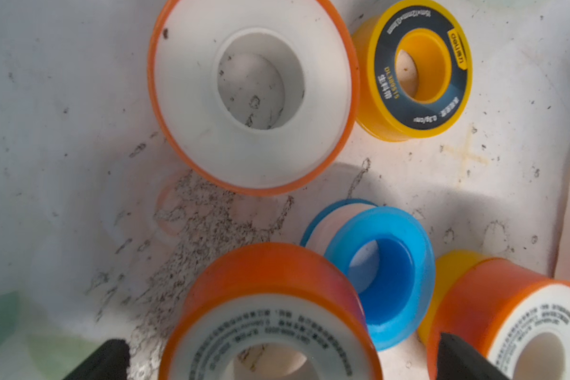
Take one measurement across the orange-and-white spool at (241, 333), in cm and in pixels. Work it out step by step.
True size ≈ 5.8 cm
Edge pixels: (172, 333), (368, 333)
Apparent size = 368 − 172 = 196 px
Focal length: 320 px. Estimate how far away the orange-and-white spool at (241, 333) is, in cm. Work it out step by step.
Depth = focal length × true size / apparent size = 320 × 5.8 / 196 = 9.5 cm
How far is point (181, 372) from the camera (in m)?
0.095
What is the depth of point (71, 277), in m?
0.111
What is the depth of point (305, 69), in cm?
11.4
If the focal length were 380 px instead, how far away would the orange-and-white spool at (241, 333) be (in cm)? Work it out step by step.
Depth = focal length × true size / apparent size = 380 × 5.8 / 196 = 11.2 cm
